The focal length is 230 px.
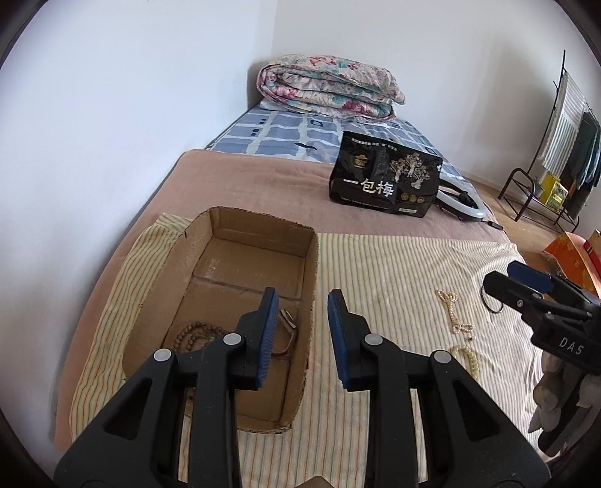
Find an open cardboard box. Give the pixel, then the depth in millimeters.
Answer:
(312, 270), 288 millimeters

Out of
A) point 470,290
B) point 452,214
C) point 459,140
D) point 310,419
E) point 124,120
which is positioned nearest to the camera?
point 310,419

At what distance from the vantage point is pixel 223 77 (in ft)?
2.13

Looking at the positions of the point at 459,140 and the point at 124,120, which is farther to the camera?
the point at 459,140

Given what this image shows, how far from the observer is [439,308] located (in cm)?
31.8

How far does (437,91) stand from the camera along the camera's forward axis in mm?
1240

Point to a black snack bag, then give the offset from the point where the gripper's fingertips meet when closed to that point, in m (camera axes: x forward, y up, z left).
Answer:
(385, 180), offset (0.323, 0.152, -0.176)

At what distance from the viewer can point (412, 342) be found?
27.4 cm

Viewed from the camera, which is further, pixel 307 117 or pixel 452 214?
pixel 307 117

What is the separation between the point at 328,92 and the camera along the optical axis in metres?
0.99

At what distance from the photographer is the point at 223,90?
68.5 cm

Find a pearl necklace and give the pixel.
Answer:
(452, 312)

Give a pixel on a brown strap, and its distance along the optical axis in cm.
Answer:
[287, 327], 26.1 cm

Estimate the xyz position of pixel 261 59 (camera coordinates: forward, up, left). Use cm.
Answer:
(101.9, 101.2, 22.7)

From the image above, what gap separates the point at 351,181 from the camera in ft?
1.48

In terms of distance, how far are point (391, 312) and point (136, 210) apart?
505 millimetres

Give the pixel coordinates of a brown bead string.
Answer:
(192, 335)

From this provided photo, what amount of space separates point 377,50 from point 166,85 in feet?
4.68

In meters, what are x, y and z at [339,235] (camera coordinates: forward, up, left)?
(0.408, 0.002, -0.068)

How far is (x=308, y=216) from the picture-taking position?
1.444 feet

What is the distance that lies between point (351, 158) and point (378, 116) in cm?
83.2

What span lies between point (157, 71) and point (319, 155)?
1.658 ft

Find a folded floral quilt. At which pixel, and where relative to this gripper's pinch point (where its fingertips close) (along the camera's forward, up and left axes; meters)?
[330, 89], offset (0.837, 0.761, -0.142)
